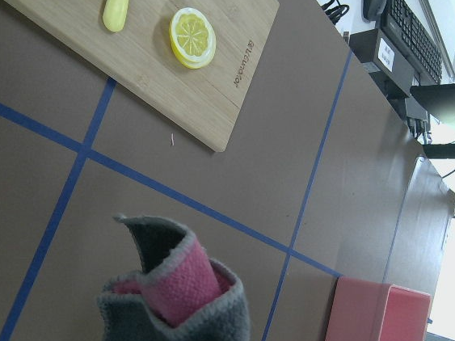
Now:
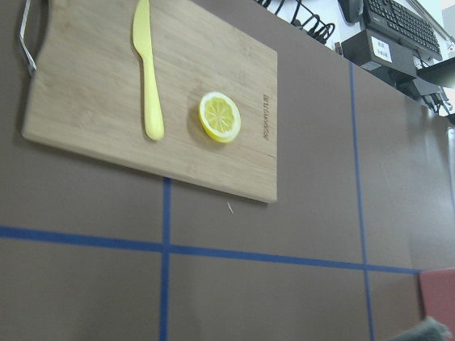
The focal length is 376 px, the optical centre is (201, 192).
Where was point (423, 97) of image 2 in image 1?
[408, 119]
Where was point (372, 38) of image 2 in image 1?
[382, 40]
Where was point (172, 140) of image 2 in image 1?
[131, 40]
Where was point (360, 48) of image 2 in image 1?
[366, 46]
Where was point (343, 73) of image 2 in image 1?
[341, 58]
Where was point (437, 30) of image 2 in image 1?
[445, 63]
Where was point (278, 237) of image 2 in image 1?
[212, 189]
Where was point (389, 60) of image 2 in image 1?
[390, 68]
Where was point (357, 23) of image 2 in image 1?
[373, 22]
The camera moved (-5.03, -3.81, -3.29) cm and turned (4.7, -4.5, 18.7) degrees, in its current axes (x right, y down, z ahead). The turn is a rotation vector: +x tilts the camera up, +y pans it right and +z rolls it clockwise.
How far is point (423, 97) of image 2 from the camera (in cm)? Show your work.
Match in image 1: (408, 119)
Lens distortion: small
With the camera's turn undone = (408, 119) rotated by (-4.7, 4.5, -18.7) degrees = (412, 79)
Shift in y = 79 - 97 = -18 px
Pixels from centre = 79 - 192 = -113 px
Depth = (focal length * move down - pixels from centre * move ahead) / shift = (376 * (-3.81) - (-113) * (-3.29)) / (-18) = (-1432.56 - 371.77) / (-18) = -1804.33 / (-18) = 100.2 cm
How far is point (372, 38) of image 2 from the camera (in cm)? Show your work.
Match in image 1: (382, 40)
Lens distortion: small
With the camera's turn undone = (382, 40) rotated by (-4.7, 4.5, -18.7) degrees = (358, 16)
Shift in y = 16 - 38 = -22 px
Pixels from centre = 16 - 192 = -176 px
Depth = (focal length * move down - pixels from centre * move ahead) / shift = (376 * (-3.81) - (-176) * (-3.29)) / (-22) = (-1432.56 - 579.04) / (-22) = -2011.6 / (-22) = 91.4 cm
